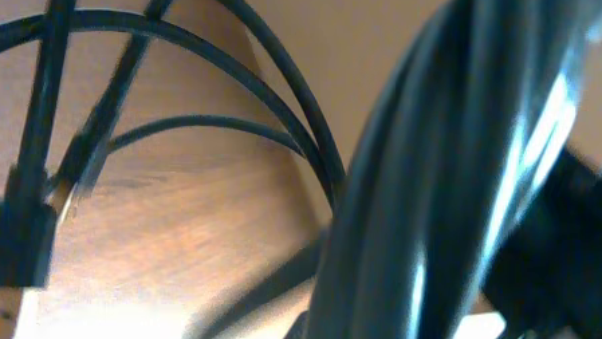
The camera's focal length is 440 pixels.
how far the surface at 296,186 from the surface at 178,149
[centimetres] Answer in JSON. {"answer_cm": 31.6}
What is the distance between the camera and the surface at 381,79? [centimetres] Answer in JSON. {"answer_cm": 84.5}
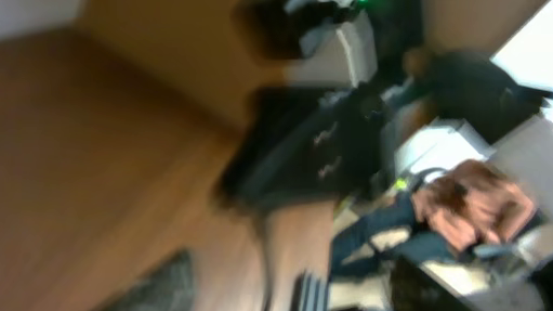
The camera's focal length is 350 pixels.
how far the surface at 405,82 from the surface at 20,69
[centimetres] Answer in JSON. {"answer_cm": 79.1}
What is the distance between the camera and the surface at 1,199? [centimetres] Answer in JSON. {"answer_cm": 52.0}
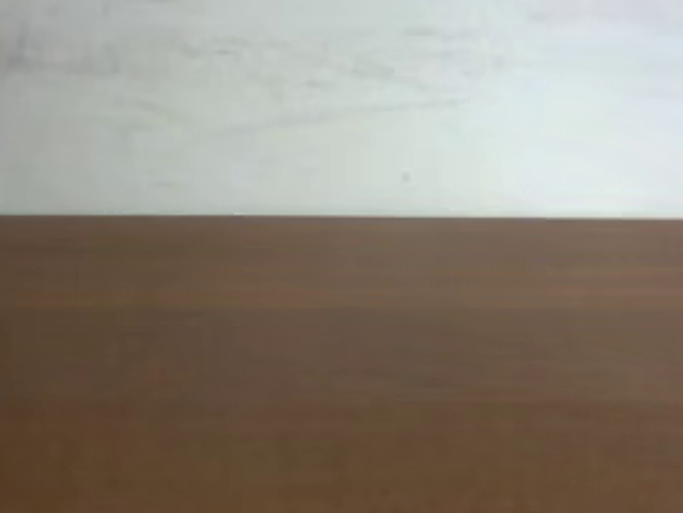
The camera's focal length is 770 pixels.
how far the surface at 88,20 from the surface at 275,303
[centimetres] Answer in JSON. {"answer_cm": 25.0}
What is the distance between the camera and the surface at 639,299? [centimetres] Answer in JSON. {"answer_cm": 54.3}
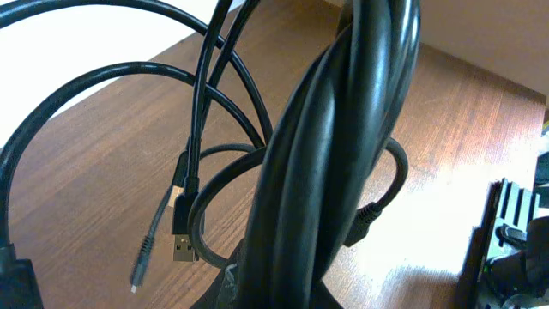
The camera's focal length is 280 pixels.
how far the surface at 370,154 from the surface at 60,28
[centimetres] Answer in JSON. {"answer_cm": 58.2}
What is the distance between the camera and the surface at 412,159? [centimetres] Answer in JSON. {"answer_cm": 53.3}
